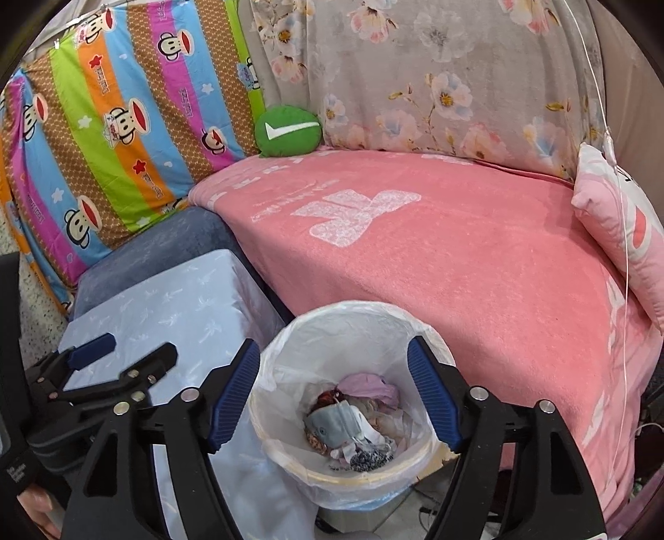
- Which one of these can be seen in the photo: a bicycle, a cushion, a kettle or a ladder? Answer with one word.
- Cushion
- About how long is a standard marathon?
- About 42 kilometres
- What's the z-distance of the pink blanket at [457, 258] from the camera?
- approximately 37.7 centimetres
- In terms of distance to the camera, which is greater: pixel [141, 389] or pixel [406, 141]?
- pixel [406, 141]
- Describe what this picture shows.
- A black gripper with blue pads is held over a lined bin of crumpled fabrics, beside a surface covered with a pink blanket and near colourful monkey-print and floral fabrics.
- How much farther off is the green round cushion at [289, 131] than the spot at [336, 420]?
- approximately 74.8 centimetres
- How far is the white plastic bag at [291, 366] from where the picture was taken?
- approximately 35.9 centimetres
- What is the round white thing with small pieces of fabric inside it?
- It is a bin lined with a white plastic bag.
